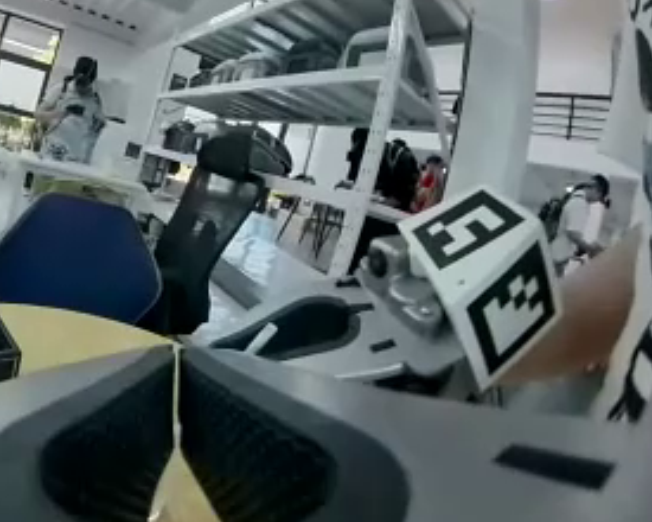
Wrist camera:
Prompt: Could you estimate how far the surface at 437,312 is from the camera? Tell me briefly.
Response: The camera is 0.21 m from the surface at 437,312.

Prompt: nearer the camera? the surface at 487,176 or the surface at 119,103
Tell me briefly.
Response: That would be the surface at 487,176.

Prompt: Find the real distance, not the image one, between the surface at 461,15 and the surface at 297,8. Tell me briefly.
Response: 0.76 m or so.

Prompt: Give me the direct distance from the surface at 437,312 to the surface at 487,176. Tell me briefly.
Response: Somewhere around 1.33 m.

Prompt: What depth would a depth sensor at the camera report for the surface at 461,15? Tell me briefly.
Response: 1.41 m or so.

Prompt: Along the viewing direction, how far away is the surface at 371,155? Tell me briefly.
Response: About 1.15 m from the camera.

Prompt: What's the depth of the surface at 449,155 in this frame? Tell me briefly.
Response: 1.51 m from the camera.

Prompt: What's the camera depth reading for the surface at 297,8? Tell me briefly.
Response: It's 1.52 m away.

